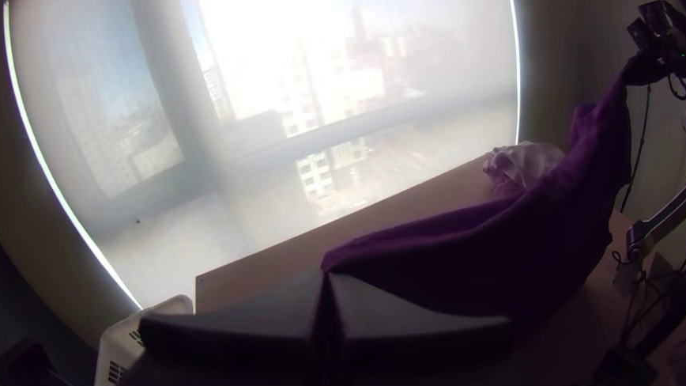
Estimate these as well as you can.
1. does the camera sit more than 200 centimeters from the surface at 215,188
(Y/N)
N
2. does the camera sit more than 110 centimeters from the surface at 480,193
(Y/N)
N
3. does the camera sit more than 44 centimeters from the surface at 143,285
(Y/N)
Y
